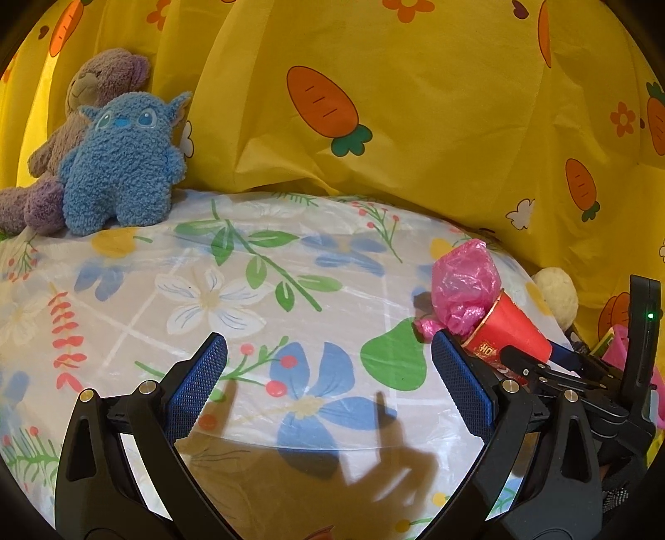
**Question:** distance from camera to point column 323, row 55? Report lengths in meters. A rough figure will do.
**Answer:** 0.27 meters.

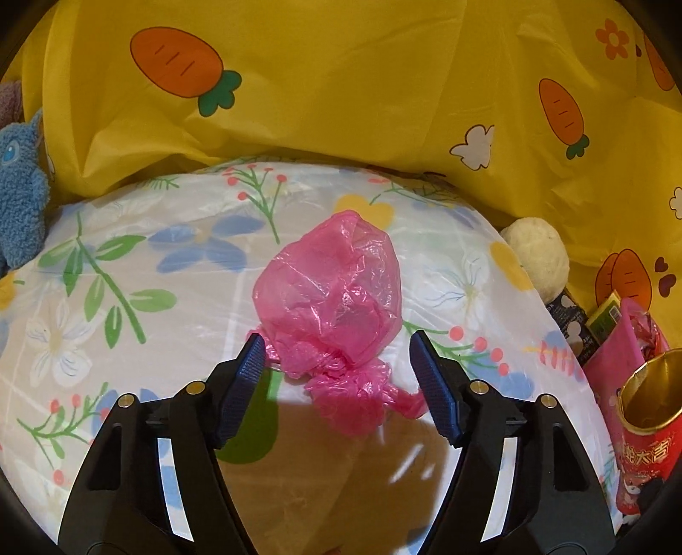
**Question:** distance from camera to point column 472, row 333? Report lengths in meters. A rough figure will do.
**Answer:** 0.18 meters.

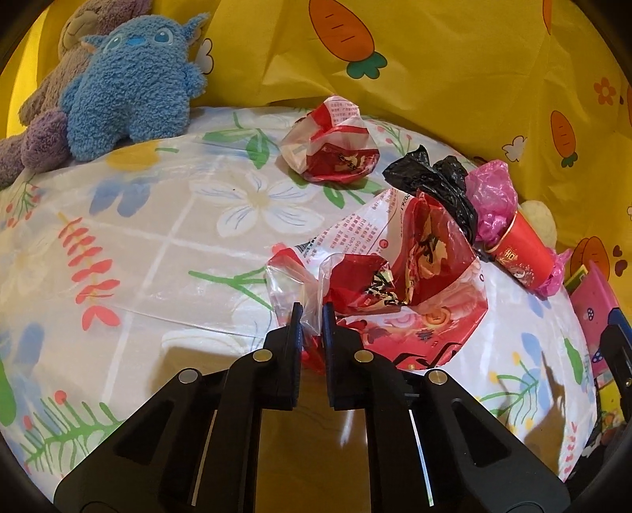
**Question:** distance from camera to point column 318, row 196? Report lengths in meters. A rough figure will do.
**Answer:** 0.21 meters.

